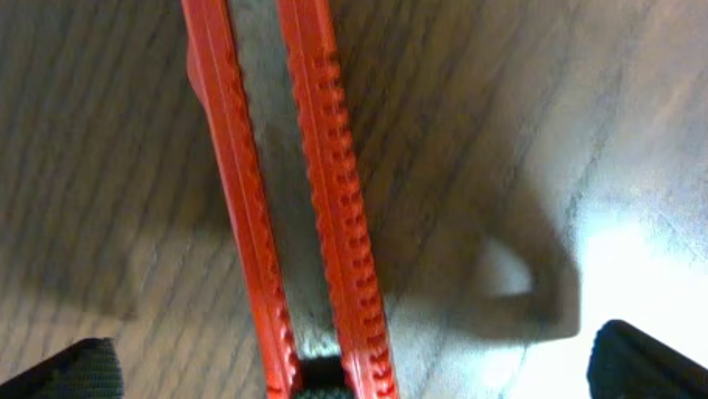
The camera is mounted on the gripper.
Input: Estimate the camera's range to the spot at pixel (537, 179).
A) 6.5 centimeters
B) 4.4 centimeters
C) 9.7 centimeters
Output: C)
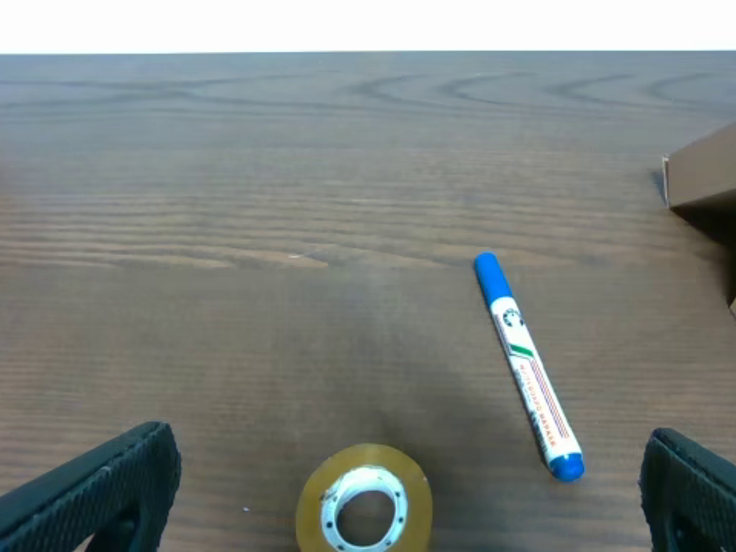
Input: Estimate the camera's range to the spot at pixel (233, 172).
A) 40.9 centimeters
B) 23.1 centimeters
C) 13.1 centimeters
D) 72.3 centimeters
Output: A)
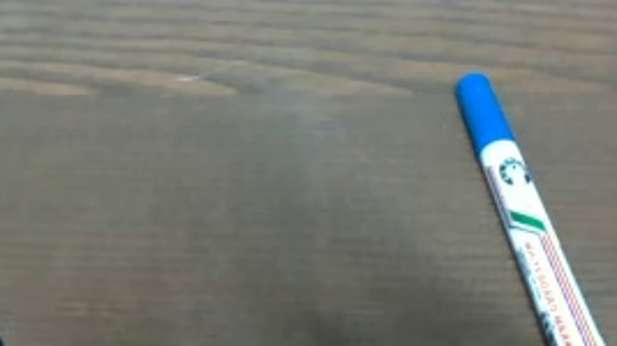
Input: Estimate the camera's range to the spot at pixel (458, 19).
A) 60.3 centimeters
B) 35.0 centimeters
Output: B)
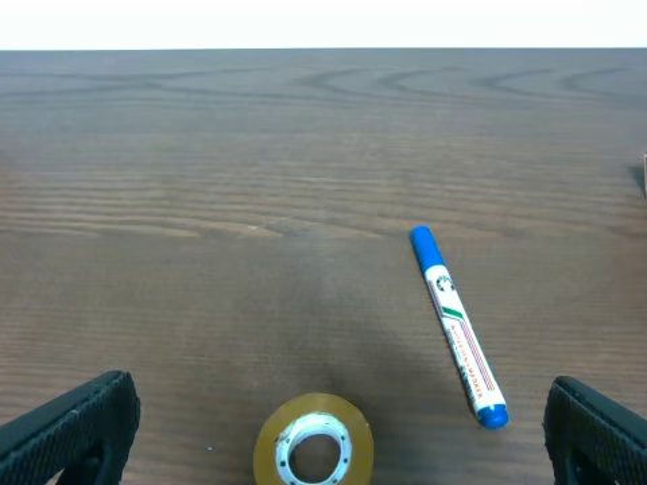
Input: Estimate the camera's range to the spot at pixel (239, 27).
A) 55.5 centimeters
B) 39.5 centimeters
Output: A)
